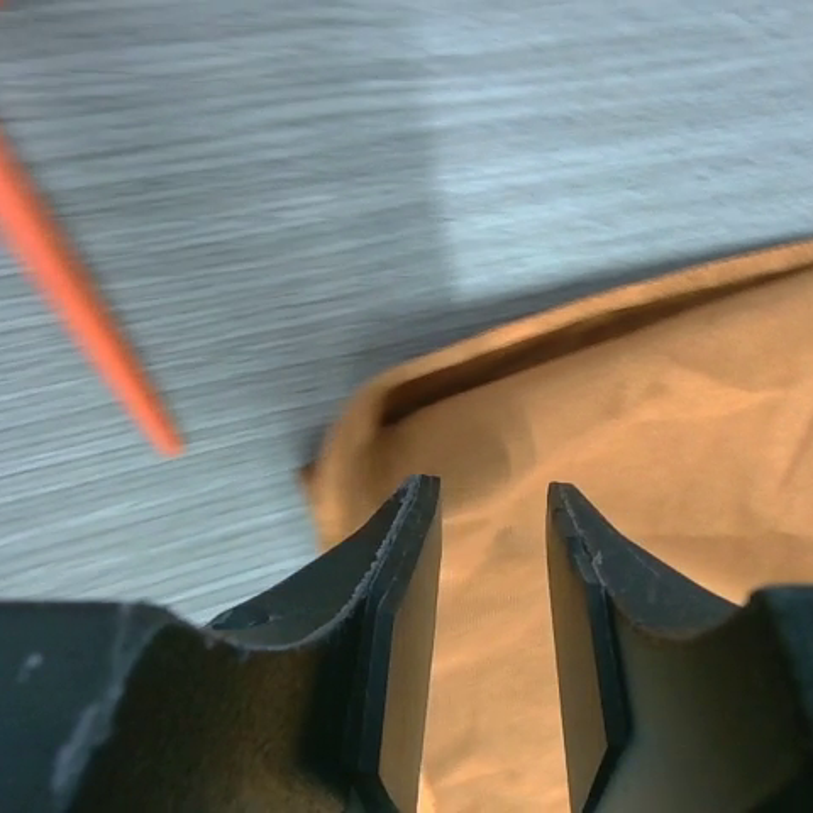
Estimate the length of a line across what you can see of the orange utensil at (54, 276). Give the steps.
Actual span ≈ 1.0 cm
Edge pixels: (37, 287), (78, 262)
Span in pixels = √((78 − 37)² + (287 − 262)²) = 48 px
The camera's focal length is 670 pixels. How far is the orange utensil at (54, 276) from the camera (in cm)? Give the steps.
Depth = focal length × actual span / span in pixels = 670 × 1.0 / 48 = 14.0 cm
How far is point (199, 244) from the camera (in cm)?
15.3
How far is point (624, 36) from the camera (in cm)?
16.7
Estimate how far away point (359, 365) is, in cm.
17.5
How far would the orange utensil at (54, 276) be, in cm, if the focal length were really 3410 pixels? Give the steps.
Depth = focal length × actual span / span in pixels = 3410 × 1.0 / 48 = 71.0 cm
